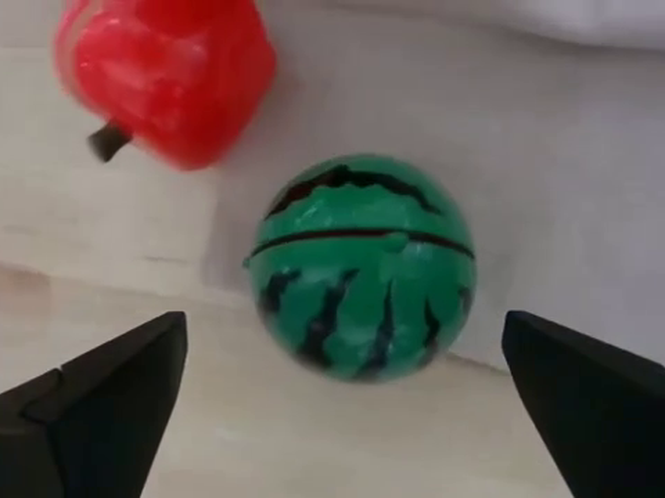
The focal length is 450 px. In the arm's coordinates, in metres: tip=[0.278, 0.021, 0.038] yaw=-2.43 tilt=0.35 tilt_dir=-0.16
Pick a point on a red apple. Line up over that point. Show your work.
Red apple: at (169, 76)
Going straight down, the gripper lands at: (355, 329)
Gap right in the picture ≈ -0.053 m
Gap up in the picture ≈ 0.066 m
Picture right, in the arm's axes = (cos(yaw), sin(yaw)) = (cos(-2.43), sin(-2.43)) = (-0.757, -0.653)
Picture up, in the arm's axes = (-sin(yaw), cos(yaw)) = (0.653, -0.757)
Move = gap right × picture right + gap up × picture up = -0.053 × (-0.757, -0.653) + 0.066 × (0.653, -0.757) = (0.083, -0.015) m
New position = tip + move = (0.278, 0.021) + (0.083, -0.015) = (0.361, 0.006) m
Length of the move = √(0.083² + (-0.015)²) = 0.084 m
Already lined up (within 0.02 m)? 0.084 ≥ 0.02, so no
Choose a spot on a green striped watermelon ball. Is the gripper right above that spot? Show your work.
Green striped watermelon ball: at (363, 266)
Going straight down, the gripper lands at: (355, 329)
Gap right in the picture ≈ 0.002 m
Gap up in the picture ≈ 0.016 m
Picture right, in the arm's axes = (cos(yaw), sin(yaw)) = (cos(-2.43), sin(-2.43)) = (-0.757, -0.653)
Picture up, in the arm's axes = (-sin(yaw), cos(yaw)) = (0.653, -0.757)
Move = gap right × picture right + gap up × picture up = 0.002 × (-0.757, -0.653) + 0.016 × (0.653, -0.757) = (0.009, -0.013) m
New position = tip + move = (0.278, 0.021) + (0.009, -0.013) = (0.287, 0.008) m
Length of the move = √(0.009² + (-0.013)²) = 0.016 m
Lined up (within 0.02 m)? 0.016 < 0.02, so yes
